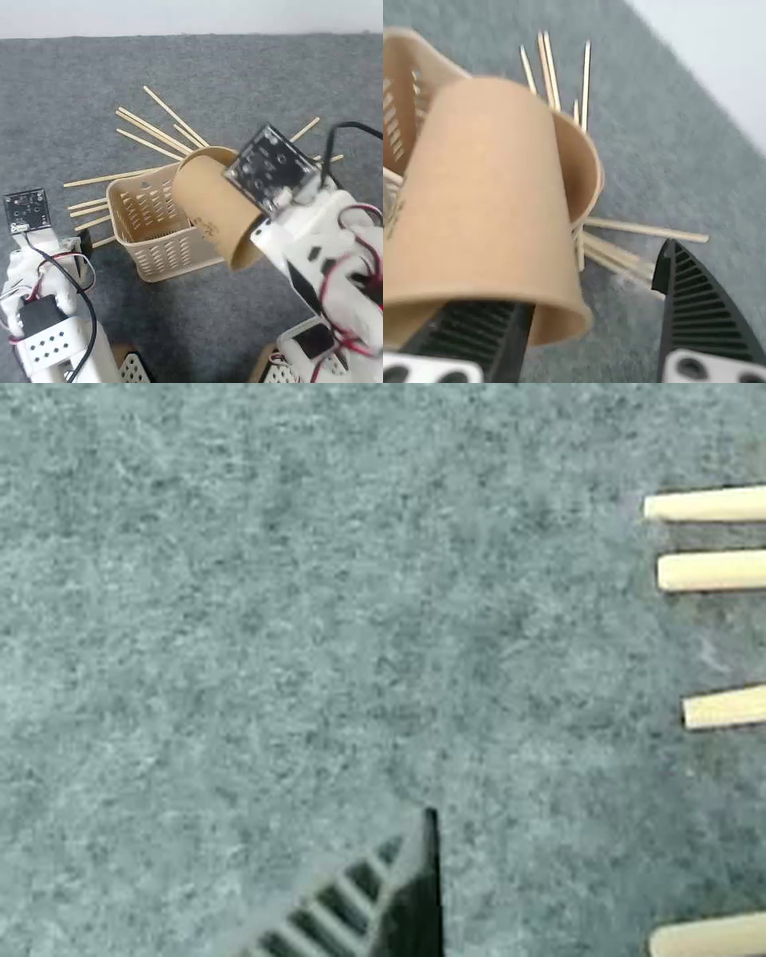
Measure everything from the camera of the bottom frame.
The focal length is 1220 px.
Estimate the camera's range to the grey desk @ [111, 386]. about 18 cm
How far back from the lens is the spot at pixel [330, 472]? about 17 cm
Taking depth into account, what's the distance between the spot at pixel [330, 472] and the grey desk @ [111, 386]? about 3 cm
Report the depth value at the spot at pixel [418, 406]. about 17 cm
